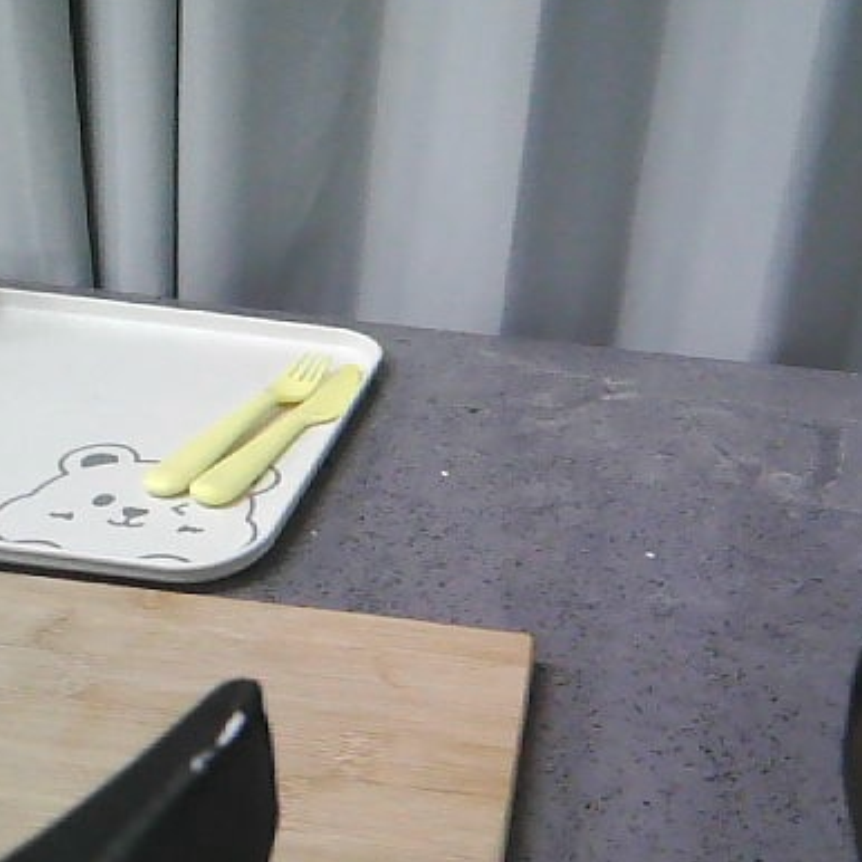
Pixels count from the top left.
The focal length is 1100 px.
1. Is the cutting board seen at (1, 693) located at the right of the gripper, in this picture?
no
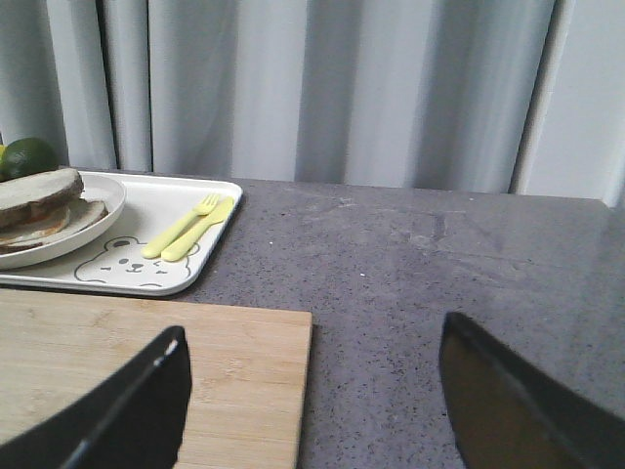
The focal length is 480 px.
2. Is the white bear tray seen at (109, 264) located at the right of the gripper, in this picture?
no
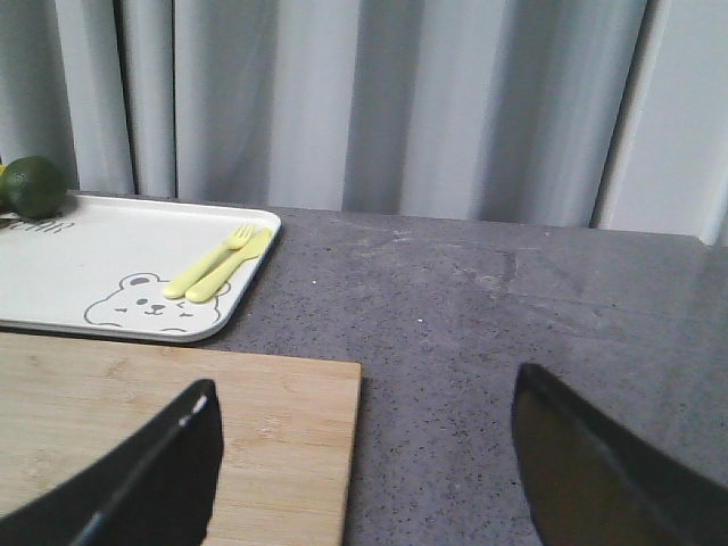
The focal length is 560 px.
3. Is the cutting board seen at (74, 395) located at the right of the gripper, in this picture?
no
